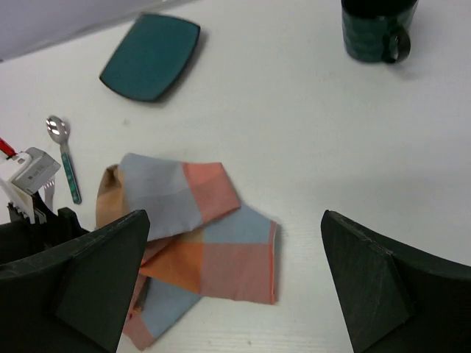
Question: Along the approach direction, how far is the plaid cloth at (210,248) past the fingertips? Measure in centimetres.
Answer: 10.5 cm ahead.

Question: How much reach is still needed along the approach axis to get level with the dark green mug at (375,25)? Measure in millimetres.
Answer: Approx. 283 mm.

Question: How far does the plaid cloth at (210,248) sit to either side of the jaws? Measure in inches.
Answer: My estimate is 1.3 in to the left.

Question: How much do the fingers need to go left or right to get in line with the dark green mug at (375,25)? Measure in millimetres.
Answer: I'd say 170 mm to the right.

